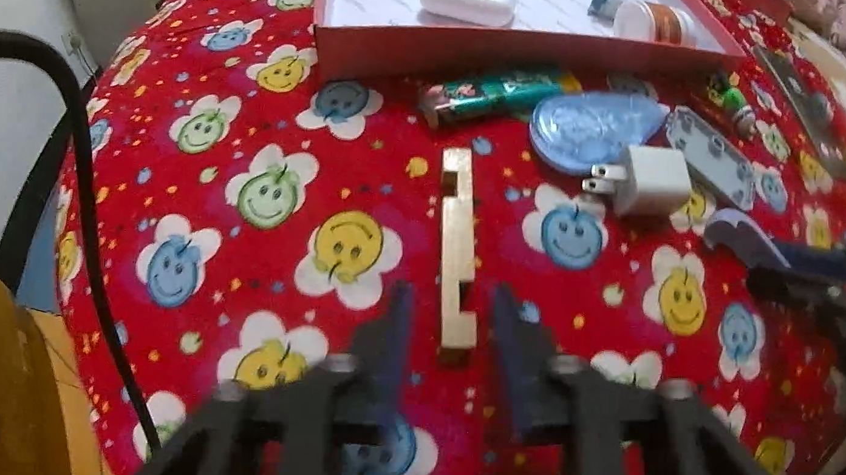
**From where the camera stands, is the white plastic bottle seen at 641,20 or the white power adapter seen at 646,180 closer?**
white power adapter

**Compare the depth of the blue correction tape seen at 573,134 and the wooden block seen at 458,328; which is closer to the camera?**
wooden block

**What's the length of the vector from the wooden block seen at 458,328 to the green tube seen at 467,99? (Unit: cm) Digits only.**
9.9

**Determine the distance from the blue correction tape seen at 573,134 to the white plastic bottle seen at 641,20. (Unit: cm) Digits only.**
9.7

